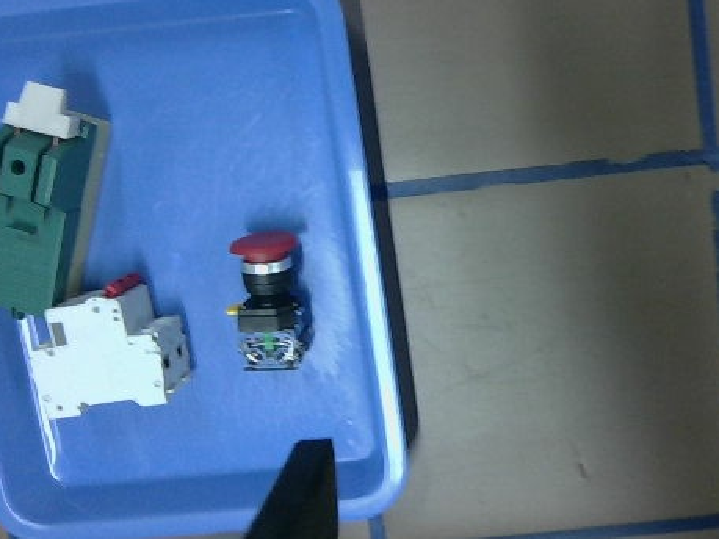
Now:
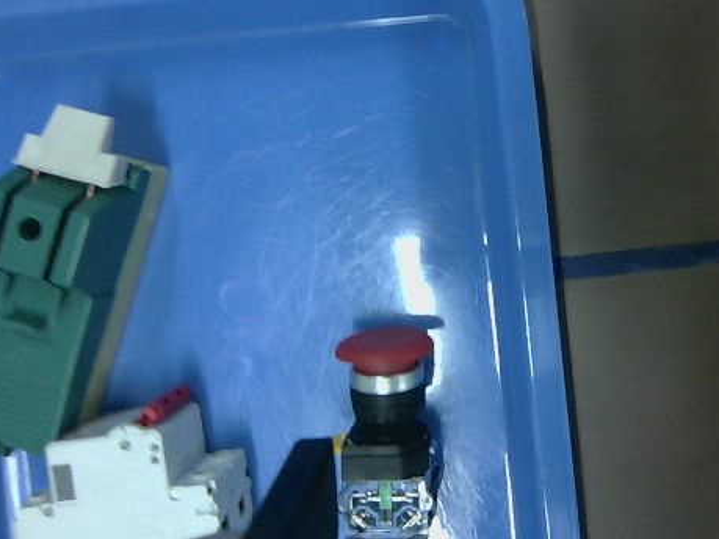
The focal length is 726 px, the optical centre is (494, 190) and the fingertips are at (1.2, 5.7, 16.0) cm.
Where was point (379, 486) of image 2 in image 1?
[264, 335]
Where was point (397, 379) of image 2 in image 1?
[271, 266]
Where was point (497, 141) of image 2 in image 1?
[329, 104]
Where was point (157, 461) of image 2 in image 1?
[117, 319]
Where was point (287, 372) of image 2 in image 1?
[204, 263]
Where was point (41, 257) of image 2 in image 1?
[28, 186]
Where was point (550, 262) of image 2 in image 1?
[367, 188]
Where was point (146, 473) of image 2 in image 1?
[111, 327]
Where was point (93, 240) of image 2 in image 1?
[61, 174]
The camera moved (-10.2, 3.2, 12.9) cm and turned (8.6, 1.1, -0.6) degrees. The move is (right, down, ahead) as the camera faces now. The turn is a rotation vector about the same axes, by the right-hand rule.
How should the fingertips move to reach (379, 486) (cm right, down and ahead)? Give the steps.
Match in image 1: (264, 335)
Lens distortion: small
Corrected for the turn = (264, 335) rotated by (-8.6, -1.1, 0.6) degrees = (236, 451)
Parallax in x = 236 − 379 = -143 px
Pixels from centre = 236 − 494 = -258 px
Depth = (focal length × move right − pixels from centre × move ahead) ÷ parallax = (726 × (-10.2) − (-258) × 12.9) ÷ (-143) = (-7405.2 − (-3328.2)) ÷ (-143) = -4077 ÷ (-143) = 28.5 cm
Right of the camera = (x − centre x) × depth ÷ focal length = (379 − 494) × 28.5 ÷ 726 = -4.5 cm
Down from the camera = (y − centre y) × depth ÷ focal length = (486 − 190) × 28.5 ÷ 726 = 11.6 cm
From the fingertips = (right, down, depth) − fingertips = (-4.5, 11.6, 28.5) − (1.2, 5.7, 16.0) = (-5.7, 5.9, 12.5) cm
Between the fingers? no
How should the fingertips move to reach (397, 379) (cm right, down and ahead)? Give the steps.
Match in image 1: (271, 266)
Lens distortion: small
Corrected for the turn = (271, 266) rotated by (-8.6, -1.1, 0.6) degrees = (248, 377)
Parallax in x = 248 − 397 = -149 px
Pixels from centre = 248 − 494 = -246 px
Depth = (focal length × move right − pixels from centre × move ahead) ÷ parallax = (726 × (-10.2) − (-246) × 12.9) ÷ (-149) = (-7405.2 − (-3173.4)) ÷ (-149) = -4231.8 ÷ (-149) = 28.4 cm
Right of the camera = (x − centre x) × depth ÷ focal length = (397 − 494) × 28.4 ÷ 726 = -3.8 cm
Down from the camera = (y − centre y) × depth ÷ focal length = (379 − 190) × 28.4 ÷ 726 = 7.4 cm
From the fingertips = (right, down, depth) − fingertips = (-3.8, 7.4, 28.4) − (1.2, 5.7, 16.0) = (-5.0, 1.7, 12.4) cm
Between the fingers? no
